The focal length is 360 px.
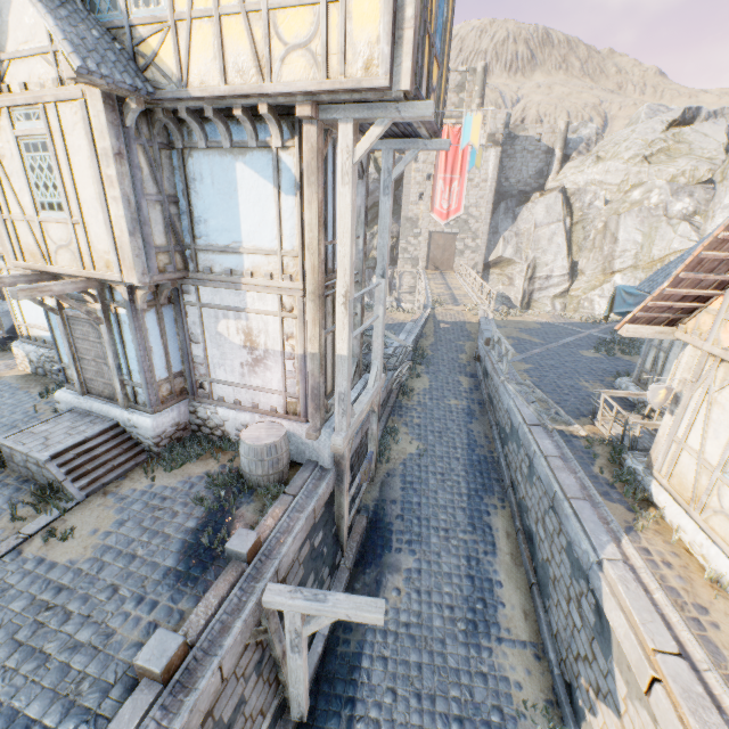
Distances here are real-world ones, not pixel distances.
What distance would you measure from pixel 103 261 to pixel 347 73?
5495 mm

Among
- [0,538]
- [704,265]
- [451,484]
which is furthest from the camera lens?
[451,484]

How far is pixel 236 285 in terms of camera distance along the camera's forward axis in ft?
24.4

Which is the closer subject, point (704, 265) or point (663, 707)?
point (663, 707)

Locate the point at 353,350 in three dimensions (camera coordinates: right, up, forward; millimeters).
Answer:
(-299, 394, 10078)

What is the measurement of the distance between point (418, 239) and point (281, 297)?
3452 cm

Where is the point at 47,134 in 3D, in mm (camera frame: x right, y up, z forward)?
(-5501, 3980, 6320)

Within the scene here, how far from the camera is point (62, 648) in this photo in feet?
15.5

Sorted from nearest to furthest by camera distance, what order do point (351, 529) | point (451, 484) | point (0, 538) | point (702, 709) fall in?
1. point (702, 709)
2. point (0, 538)
3. point (351, 529)
4. point (451, 484)

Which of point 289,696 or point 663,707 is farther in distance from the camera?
point 289,696

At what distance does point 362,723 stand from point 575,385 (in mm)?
11479

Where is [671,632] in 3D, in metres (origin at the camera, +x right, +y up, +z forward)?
(4.36, -3.81, 5.17)

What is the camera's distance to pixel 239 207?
6.89 meters

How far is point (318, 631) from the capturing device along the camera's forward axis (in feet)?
25.5

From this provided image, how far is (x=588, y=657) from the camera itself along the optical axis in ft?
20.8

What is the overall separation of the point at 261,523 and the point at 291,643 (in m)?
1.85

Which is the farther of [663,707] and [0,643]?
[0,643]

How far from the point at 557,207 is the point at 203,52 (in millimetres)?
38759

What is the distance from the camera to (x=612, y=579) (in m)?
5.82

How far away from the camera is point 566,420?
1040 cm

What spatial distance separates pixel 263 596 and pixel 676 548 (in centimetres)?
719

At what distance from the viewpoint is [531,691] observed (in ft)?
23.4

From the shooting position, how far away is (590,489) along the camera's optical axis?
7.85 metres
